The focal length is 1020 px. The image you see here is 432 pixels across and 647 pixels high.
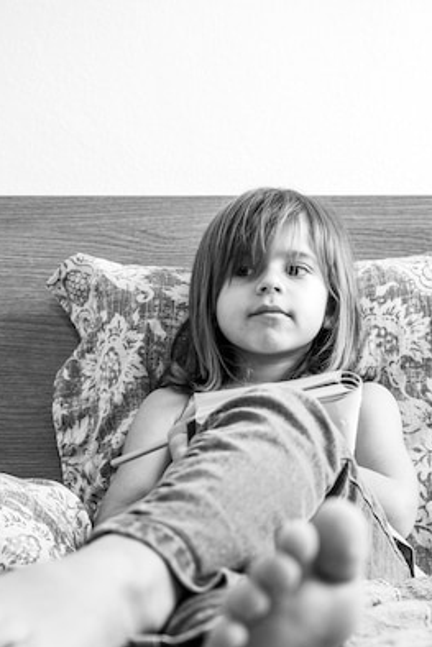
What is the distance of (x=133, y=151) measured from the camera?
182cm

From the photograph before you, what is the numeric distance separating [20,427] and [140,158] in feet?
1.76

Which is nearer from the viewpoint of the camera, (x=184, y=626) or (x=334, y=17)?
(x=184, y=626)

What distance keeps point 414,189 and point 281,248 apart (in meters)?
0.48

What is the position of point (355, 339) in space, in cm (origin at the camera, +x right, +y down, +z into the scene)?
(19, 2, 139)

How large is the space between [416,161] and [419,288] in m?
0.46

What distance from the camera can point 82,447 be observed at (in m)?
1.43

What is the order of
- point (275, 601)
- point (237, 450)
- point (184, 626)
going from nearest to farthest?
point (275, 601)
point (184, 626)
point (237, 450)

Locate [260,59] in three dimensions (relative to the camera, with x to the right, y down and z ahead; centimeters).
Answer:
(8, -46, 184)

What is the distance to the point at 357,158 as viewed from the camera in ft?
5.93

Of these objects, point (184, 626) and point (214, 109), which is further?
point (214, 109)

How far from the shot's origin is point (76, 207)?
5.60 ft

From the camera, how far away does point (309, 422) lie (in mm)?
824

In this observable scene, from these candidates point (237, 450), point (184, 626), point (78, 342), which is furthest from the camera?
point (78, 342)

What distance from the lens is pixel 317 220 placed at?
1462mm

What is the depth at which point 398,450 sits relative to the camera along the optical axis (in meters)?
1.27

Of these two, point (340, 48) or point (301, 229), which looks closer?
point (301, 229)

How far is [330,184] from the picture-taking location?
1800 mm

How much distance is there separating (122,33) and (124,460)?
2.91ft

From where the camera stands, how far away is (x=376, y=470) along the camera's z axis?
4.15 feet

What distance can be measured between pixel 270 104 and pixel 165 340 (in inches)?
22.9

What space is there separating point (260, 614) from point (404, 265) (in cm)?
101

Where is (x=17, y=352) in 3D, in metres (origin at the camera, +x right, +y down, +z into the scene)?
(-0.32, 0.05, 1.63)
